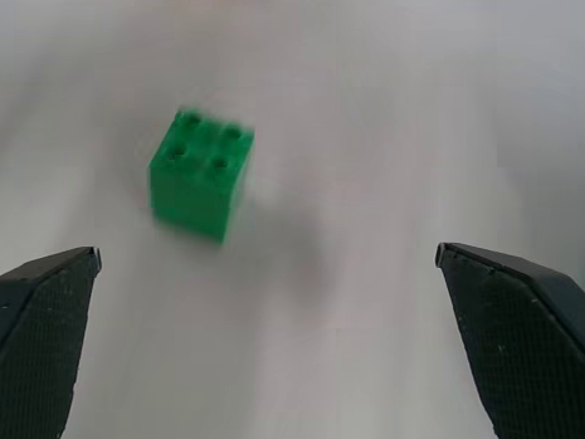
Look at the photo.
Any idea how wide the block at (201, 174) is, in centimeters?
3.1
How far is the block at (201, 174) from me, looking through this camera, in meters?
0.170
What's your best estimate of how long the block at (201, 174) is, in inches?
1.7
